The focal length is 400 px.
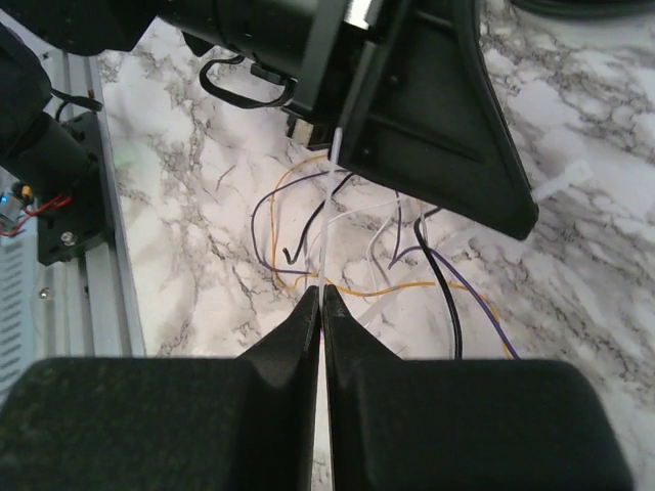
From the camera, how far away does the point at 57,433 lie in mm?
30

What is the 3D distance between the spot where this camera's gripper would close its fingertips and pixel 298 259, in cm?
15.4

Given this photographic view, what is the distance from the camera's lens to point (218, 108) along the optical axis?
41.9 centimetres

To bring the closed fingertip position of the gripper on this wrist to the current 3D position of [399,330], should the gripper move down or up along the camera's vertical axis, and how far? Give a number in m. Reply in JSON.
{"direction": "down", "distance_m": 0.035}

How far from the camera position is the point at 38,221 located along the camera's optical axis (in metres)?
0.38

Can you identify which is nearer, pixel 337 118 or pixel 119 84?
pixel 337 118

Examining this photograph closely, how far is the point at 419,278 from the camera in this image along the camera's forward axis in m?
0.27

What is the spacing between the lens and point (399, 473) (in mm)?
28

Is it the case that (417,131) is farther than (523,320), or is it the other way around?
(523,320)

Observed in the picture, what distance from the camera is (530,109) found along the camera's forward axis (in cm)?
32.9

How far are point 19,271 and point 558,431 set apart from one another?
0.44 meters

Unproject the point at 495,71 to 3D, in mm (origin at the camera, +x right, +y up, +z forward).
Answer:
(151, 160, 362)

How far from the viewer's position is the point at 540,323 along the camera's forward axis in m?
0.24

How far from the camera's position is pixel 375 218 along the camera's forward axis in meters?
0.31

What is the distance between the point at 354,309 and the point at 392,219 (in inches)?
3.00

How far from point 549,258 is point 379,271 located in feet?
0.36

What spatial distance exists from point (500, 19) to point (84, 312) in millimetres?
470

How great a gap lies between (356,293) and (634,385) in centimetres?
16.4

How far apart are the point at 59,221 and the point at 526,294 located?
39.3cm

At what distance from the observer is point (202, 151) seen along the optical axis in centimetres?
38.8

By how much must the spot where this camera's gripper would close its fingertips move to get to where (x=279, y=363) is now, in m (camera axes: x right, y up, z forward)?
(-0.004, -0.005, -0.070)

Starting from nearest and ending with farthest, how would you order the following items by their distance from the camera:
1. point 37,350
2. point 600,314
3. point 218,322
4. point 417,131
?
point 417,131 → point 600,314 → point 218,322 → point 37,350

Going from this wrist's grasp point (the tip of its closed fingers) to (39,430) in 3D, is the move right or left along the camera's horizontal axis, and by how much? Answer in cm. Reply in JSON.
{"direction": "left", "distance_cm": 1.6}

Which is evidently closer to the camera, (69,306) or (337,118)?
(337,118)

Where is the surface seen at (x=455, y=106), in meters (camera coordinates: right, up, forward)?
(0.048, 0.053, 0.152)

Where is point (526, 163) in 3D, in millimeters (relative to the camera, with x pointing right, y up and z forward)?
(149, 64, 303)

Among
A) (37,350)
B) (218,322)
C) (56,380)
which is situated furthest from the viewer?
(37,350)
